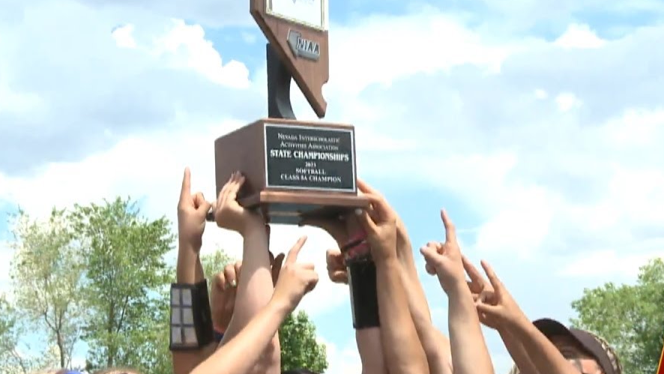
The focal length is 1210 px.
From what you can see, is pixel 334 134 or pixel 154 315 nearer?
pixel 334 134

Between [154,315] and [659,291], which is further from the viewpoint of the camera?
[659,291]

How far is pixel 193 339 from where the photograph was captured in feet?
19.3

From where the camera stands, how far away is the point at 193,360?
19.4 ft

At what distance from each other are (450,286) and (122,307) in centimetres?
3446

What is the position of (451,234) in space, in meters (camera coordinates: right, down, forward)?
(0.53, 0.21, 5.38)

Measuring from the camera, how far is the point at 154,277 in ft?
126

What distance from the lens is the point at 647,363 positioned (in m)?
41.1

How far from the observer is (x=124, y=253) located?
3797cm

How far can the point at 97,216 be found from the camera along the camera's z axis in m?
39.4

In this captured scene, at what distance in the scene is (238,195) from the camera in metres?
6.32

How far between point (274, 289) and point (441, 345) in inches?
32.8

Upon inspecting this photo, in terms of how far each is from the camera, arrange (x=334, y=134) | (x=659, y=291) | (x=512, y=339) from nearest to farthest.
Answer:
(x=512, y=339) → (x=334, y=134) → (x=659, y=291)

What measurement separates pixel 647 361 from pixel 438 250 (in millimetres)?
37653

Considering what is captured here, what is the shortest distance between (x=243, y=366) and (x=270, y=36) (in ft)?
8.99

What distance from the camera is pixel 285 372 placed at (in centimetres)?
557

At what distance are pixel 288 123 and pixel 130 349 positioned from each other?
31751 mm

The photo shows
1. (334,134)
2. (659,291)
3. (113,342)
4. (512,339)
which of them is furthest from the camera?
(659,291)

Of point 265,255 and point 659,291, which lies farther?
point 659,291

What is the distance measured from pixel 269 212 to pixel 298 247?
3.40 ft

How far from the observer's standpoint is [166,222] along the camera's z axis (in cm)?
3928

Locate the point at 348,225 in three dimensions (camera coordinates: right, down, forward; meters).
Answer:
(0.09, 0.20, 6.32)

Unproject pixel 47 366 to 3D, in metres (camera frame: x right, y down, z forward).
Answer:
(-8.50, 5.35, 36.13)
